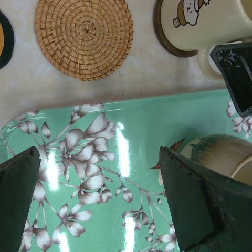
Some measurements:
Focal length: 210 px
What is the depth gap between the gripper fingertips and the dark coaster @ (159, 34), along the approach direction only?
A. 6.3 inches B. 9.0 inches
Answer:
A
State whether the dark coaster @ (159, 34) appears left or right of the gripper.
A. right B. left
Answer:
A
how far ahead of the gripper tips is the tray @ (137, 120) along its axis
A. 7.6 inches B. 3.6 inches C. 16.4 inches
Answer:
B
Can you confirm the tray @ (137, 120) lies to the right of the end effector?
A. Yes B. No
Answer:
A
